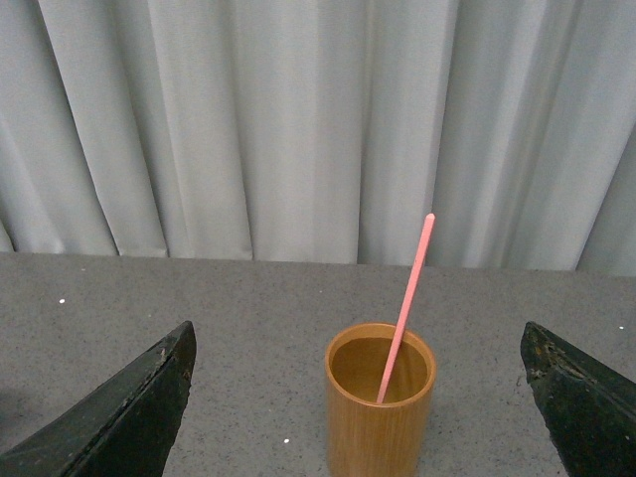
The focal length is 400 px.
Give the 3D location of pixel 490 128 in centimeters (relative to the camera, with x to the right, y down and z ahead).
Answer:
(23.9, -15.9, 54.7)

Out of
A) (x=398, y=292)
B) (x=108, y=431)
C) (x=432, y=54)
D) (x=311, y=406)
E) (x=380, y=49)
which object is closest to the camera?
(x=108, y=431)

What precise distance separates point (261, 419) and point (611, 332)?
44.8 centimetres

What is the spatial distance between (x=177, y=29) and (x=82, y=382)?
0.416 m

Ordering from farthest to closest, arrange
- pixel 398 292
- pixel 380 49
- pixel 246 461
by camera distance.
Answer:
pixel 398 292
pixel 380 49
pixel 246 461

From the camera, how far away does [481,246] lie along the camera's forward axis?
0.627m

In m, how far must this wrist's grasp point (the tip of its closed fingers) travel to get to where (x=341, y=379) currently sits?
0.246

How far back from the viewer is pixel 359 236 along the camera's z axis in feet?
2.164

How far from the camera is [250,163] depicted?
584 mm

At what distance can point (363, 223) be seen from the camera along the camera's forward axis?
2.121 feet

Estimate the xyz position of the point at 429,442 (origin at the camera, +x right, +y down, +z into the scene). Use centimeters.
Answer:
(10.6, 19.0, 37.3)

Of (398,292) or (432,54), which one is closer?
(432,54)

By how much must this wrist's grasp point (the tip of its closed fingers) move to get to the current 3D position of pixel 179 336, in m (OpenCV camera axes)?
(-0.040, -0.001, -0.011)

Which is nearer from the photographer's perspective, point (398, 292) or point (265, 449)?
point (265, 449)

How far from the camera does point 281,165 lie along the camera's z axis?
1.888 feet

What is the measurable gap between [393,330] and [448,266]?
1.253 ft

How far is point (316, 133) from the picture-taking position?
52.1 cm

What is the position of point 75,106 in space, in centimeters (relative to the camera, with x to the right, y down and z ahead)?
(-31.4, -17.6, 50.5)

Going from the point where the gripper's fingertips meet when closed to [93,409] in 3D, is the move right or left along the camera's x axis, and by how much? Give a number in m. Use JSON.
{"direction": "left", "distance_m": 0.047}

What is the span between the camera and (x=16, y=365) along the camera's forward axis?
45.7 cm

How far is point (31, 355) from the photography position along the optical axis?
1.541 ft

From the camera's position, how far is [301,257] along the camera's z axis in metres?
0.639

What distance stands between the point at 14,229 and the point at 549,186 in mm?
878

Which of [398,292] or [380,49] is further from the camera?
[398,292]

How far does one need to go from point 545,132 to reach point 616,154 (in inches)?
3.80

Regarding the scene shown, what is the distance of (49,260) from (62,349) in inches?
8.93

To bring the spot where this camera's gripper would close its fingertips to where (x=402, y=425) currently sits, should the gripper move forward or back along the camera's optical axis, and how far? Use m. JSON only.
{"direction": "forward", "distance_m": 0.178}
